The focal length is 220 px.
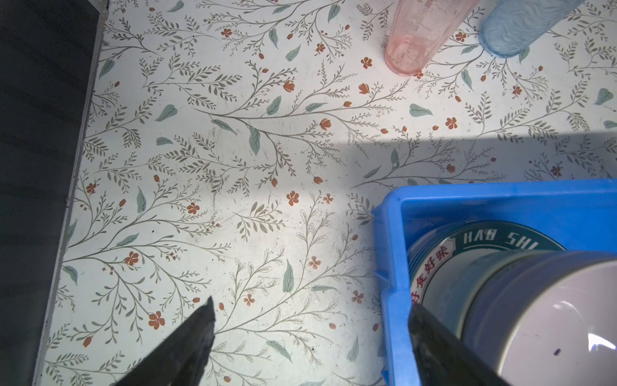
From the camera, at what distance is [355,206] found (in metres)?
0.276

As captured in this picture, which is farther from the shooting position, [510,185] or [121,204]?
[121,204]

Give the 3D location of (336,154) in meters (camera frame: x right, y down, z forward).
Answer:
(0.036, -0.048, 0.289)

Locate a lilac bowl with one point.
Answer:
(567, 317)

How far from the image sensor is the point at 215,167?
0.939 feet

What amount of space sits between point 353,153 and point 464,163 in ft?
0.482

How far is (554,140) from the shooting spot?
0.289 meters

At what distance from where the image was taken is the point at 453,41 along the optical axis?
0.320 meters

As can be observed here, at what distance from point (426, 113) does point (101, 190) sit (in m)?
0.443

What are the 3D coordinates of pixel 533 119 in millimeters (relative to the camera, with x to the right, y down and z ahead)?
(307, -94, 295)

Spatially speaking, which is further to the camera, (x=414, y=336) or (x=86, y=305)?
(x=86, y=305)

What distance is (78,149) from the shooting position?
33.9 centimetres

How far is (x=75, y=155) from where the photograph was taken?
1.095ft

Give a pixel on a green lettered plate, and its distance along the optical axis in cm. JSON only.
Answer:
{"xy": [500, 239], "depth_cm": 22.3}

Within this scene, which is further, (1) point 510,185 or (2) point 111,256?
(2) point 111,256

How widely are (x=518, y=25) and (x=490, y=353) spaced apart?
1.161ft

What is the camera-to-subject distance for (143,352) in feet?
0.810

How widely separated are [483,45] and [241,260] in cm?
43.9

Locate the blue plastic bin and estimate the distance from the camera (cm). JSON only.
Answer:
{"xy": [397, 267], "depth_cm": 16.7}

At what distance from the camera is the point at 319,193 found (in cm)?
27.9
